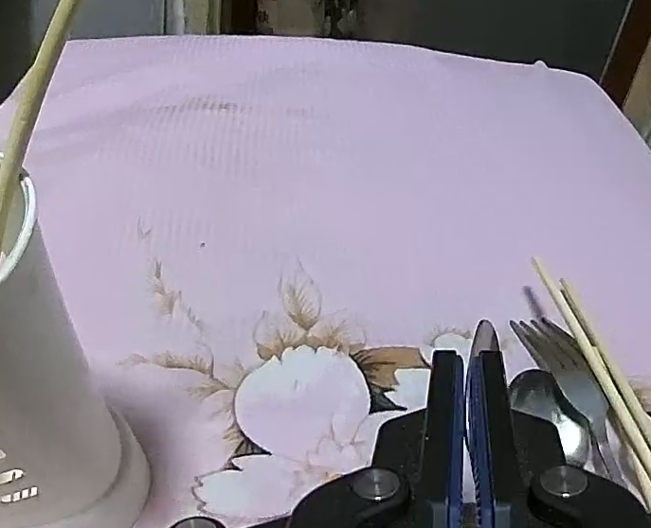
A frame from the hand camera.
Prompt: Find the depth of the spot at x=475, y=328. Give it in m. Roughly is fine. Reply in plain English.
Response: Looking through the camera, the spot at x=475, y=328 is about 0.26 m away.

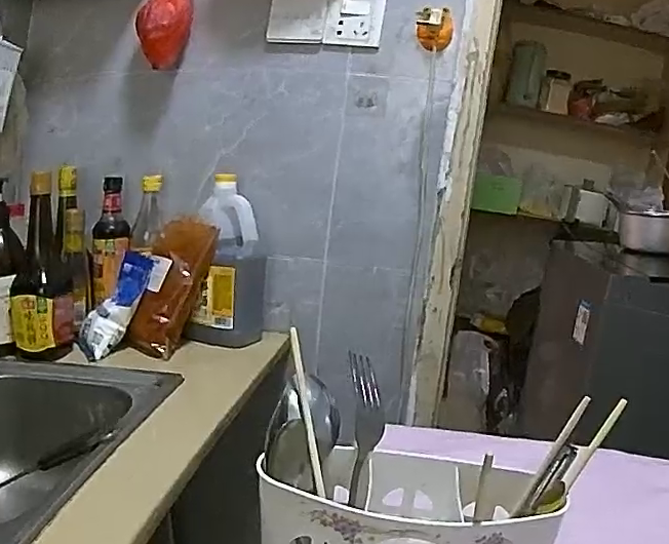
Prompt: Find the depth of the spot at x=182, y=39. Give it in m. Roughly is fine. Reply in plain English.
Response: Looking through the camera, the spot at x=182, y=39 is about 0.92 m away.

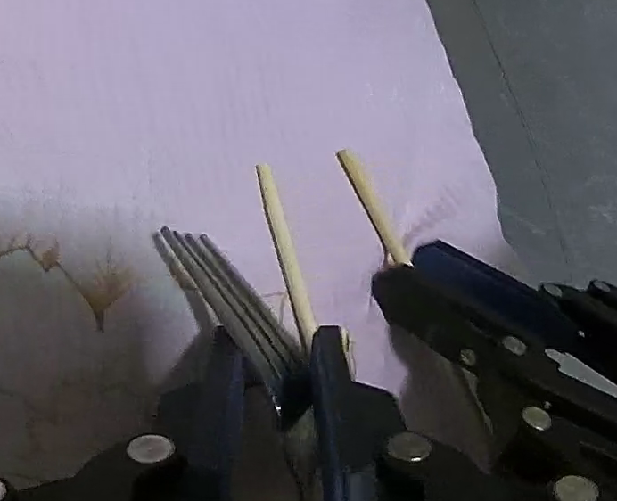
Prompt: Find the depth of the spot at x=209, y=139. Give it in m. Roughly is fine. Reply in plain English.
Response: Looking through the camera, the spot at x=209, y=139 is about 0.14 m away.

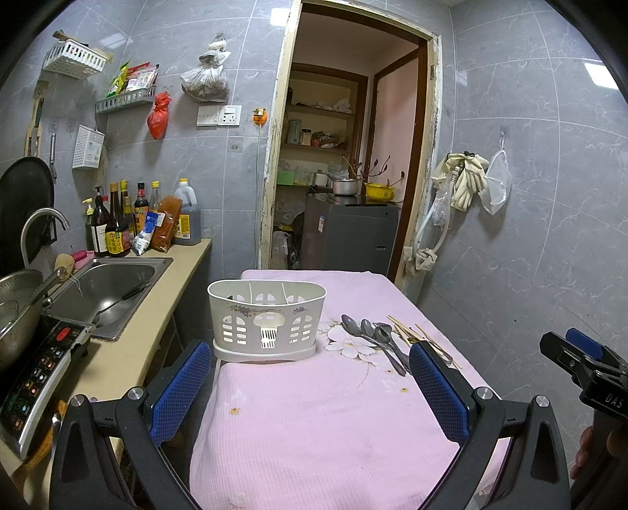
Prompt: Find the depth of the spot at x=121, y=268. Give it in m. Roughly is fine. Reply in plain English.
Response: Looking through the camera, the spot at x=121, y=268 is about 0.64 m away.

